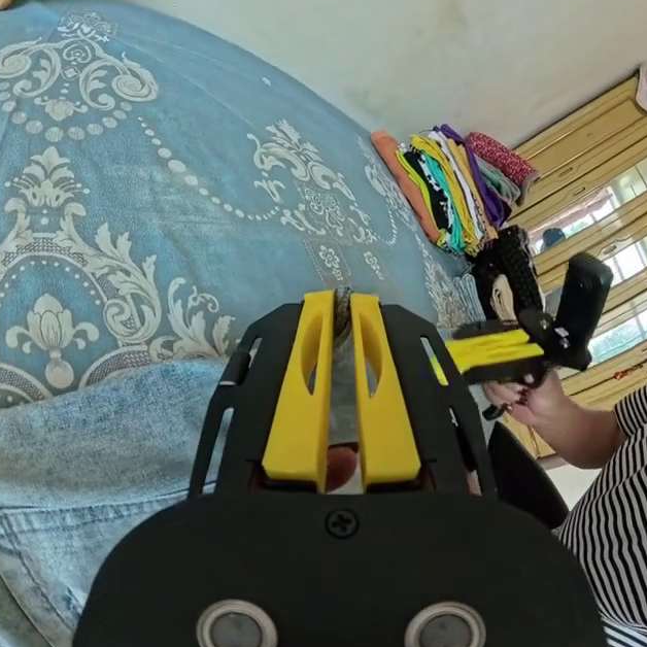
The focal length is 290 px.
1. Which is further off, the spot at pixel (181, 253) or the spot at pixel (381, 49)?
The spot at pixel (381, 49)
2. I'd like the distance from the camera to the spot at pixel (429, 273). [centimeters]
67.2 cm
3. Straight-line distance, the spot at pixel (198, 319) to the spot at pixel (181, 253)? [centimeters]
6.3 cm
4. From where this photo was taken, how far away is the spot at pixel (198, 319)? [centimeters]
22.5 cm
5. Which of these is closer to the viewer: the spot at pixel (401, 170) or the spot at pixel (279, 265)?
The spot at pixel (279, 265)
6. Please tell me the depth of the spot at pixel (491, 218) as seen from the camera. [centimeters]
71.7 cm
